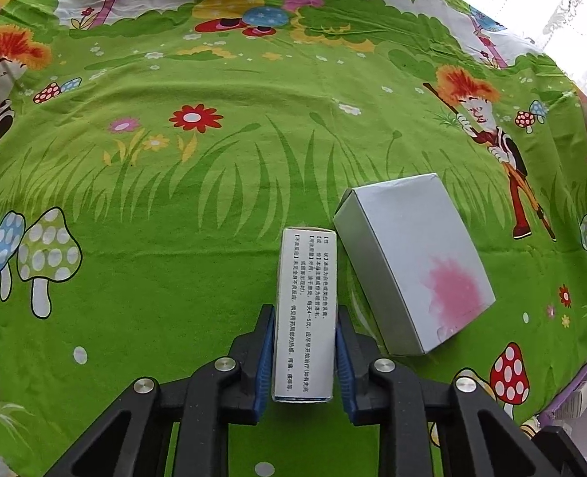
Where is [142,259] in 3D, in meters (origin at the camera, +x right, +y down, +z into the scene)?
(-0.083, 0.011, 0.133)

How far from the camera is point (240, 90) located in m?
0.200

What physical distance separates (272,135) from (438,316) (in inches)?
6.13

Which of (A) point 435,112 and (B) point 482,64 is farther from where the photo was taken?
(B) point 482,64

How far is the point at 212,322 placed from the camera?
0.421ft

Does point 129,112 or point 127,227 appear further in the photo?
point 129,112

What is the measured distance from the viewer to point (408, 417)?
2.13 inches

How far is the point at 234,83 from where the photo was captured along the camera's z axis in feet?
0.669

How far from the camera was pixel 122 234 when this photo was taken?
0.135 meters

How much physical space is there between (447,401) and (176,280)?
13.1cm

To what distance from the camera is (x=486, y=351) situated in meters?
0.147

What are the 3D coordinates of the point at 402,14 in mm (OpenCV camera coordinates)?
(158, -334, 281)

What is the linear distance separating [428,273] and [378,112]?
0.547 feet

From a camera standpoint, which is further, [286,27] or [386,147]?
[286,27]

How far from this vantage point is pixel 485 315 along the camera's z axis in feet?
0.518

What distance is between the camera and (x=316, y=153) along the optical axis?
18.4cm

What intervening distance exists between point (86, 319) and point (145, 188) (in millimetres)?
85
